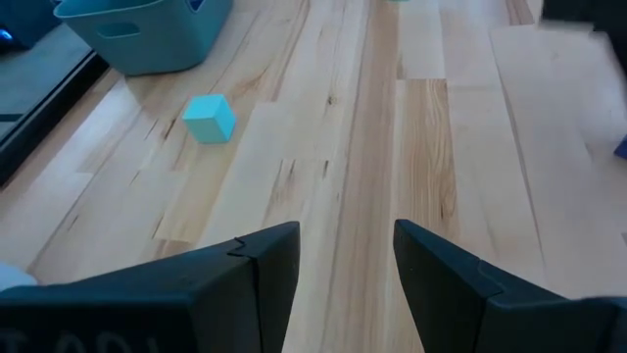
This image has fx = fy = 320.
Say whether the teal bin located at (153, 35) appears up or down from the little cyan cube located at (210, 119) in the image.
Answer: up
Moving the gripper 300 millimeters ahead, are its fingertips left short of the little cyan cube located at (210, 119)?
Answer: no
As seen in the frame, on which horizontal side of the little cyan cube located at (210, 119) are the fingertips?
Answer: right
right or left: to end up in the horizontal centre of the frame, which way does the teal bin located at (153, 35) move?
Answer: right
